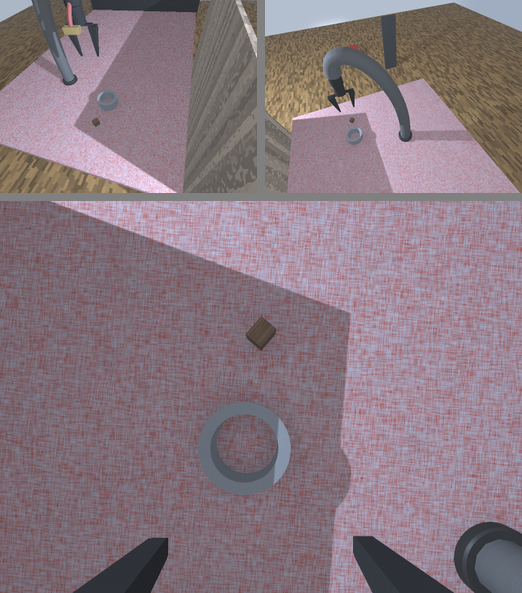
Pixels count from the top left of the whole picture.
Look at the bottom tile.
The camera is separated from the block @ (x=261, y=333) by 38.1 cm.
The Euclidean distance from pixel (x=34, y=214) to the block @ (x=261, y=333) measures 33.5 cm.
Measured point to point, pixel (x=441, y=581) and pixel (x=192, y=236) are 53.2 cm apart.
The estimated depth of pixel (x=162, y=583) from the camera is 40.9 cm.
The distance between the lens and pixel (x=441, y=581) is 40.3 cm.
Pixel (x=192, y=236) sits 41.5 cm from the camera.
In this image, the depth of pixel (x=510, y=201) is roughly 40.8 cm.
